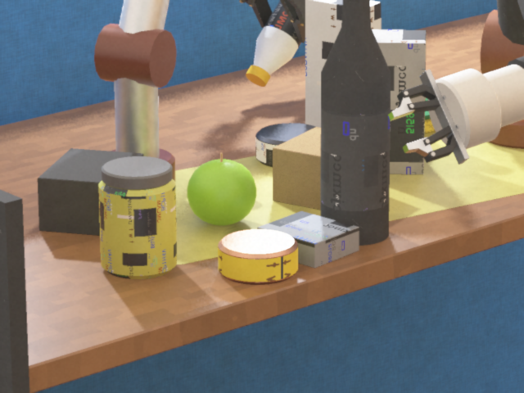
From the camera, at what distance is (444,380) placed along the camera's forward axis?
3.829 m

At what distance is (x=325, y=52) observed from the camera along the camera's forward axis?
300.0 cm

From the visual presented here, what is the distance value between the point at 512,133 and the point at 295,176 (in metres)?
0.346

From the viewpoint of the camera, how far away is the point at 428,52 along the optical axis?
3.463m

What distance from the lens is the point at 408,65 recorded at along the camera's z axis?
2884 millimetres

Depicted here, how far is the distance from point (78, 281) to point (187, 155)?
453mm

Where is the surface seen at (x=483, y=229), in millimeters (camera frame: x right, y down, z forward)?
(248, 37, 2747)

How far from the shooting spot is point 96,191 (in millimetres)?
2707

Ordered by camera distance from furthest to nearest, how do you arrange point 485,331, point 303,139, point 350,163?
point 485,331, point 303,139, point 350,163

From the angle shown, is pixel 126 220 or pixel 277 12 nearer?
pixel 126 220

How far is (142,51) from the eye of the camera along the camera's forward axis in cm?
280.6

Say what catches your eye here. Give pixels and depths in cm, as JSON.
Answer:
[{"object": "bottle", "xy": [273, 47], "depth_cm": 318.4}, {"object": "box", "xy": [318, 237], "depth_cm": 262.8}]

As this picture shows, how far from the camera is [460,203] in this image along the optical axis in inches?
111.19

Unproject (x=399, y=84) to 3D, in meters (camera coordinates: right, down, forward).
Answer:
(0.162, -0.132, 2.893)

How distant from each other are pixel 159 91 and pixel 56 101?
0.512ft

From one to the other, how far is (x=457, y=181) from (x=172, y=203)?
18.00 inches

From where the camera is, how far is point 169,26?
3.291 m

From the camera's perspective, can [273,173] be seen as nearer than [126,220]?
No
